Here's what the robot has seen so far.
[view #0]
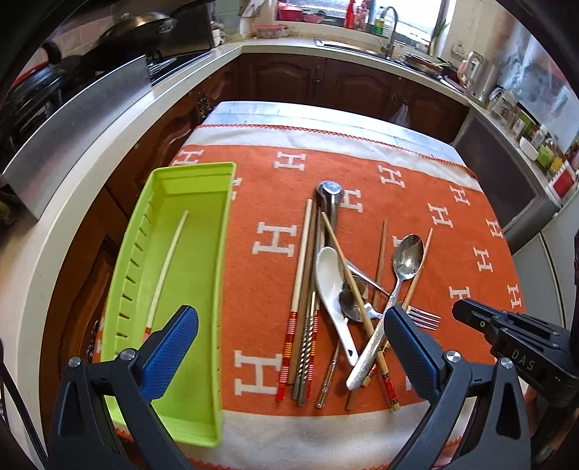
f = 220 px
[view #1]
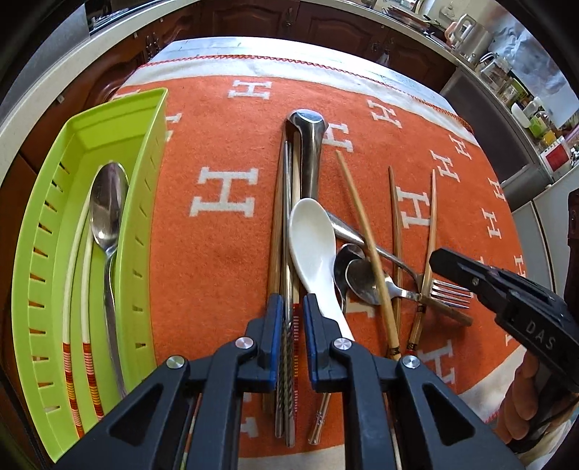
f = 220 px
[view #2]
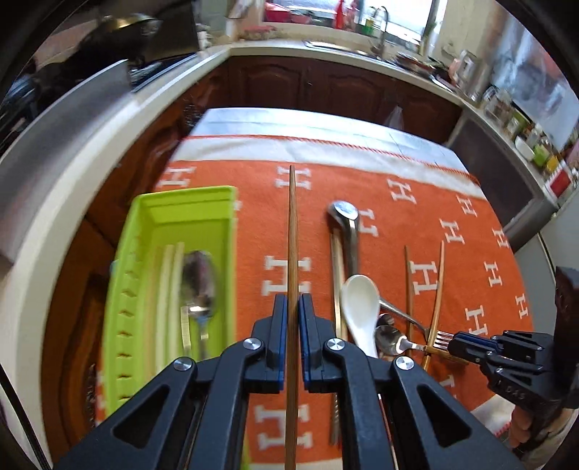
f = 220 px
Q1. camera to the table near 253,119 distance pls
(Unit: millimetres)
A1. About 402mm.

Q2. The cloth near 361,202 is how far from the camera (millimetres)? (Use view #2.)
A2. About 293mm.

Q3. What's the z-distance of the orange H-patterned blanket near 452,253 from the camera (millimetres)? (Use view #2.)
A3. About 264mm.

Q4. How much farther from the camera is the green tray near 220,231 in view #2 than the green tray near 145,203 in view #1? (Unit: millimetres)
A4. 121mm.

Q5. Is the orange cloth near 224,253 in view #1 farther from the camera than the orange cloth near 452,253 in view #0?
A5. No.

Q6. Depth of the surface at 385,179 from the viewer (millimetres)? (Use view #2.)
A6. About 329mm.

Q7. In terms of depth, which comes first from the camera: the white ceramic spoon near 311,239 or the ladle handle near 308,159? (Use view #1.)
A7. The white ceramic spoon.

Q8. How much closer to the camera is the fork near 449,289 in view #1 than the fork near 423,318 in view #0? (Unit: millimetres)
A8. 59mm.

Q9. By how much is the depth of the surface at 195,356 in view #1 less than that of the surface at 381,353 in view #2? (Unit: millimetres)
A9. 70mm.

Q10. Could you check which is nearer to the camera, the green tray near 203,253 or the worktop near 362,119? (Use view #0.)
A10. The green tray.

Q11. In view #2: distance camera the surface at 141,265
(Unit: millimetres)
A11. About 204mm.

